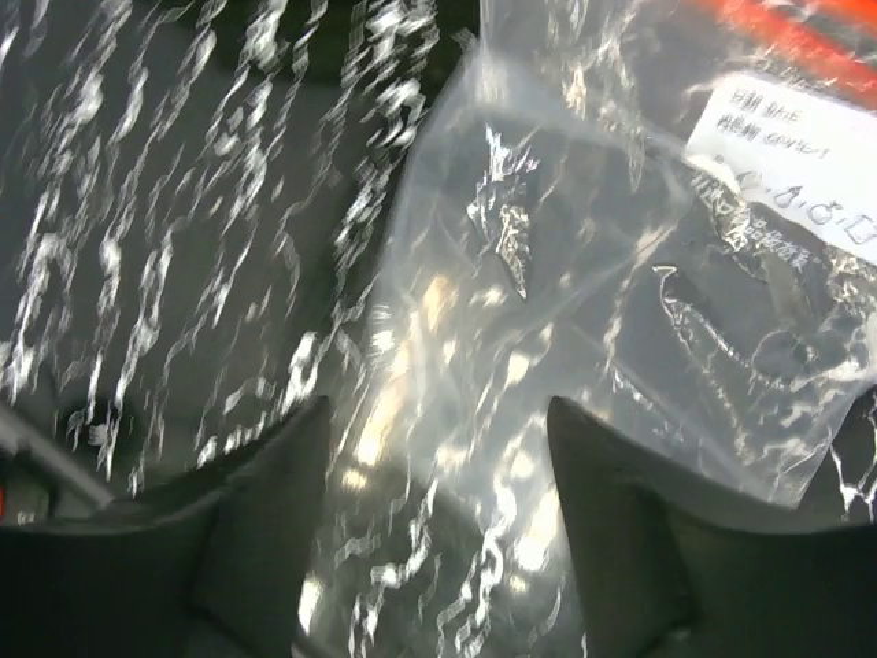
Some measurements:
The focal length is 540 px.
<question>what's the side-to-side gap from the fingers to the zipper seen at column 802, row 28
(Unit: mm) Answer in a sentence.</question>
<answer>Compared with the fingertips, the zipper seen at column 802, row 28 sits off to the side by 194 mm to the right.</answer>
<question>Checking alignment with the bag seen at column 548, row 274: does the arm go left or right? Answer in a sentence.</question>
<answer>The lateral correction needed for the bag seen at column 548, row 274 is to the right.</answer>
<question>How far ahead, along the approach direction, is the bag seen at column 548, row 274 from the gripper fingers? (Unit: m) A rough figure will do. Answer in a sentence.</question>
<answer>Depth-wise, along the approach, the bag seen at column 548, row 274 lies in front of the fingers by 0.16 m.</answer>
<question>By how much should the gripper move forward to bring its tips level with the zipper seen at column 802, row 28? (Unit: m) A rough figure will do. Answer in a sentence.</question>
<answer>The axial distance from the jaws to the zipper seen at column 802, row 28 is 0.23 m.</answer>
